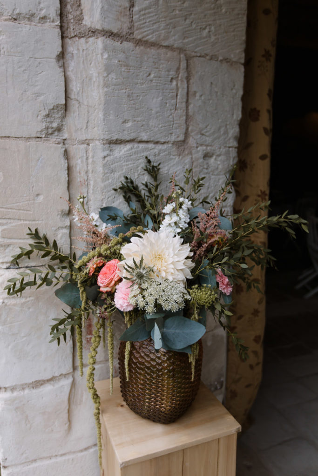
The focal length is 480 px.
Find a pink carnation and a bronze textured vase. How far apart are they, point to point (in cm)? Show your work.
Pink carnation: pixel (123, 296), depth: about 96.1 cm
Bronze textured vase: pixel (159, 381), depth: about 100.9 cm
Difference in the image plane: about 19.7 cm
Depth difference = 100.9 - 96.1 = 4.8 cm
Distance = sqrt(difference in the image plane^2 + depth difference^2) = sqrt(19.7^2 + 4.8^2) = 20.3 cm
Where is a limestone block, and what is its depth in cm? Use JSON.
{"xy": [124, 91], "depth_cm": 114.3}
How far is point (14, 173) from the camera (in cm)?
109.4
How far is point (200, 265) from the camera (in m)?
1.029
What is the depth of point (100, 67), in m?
1.113
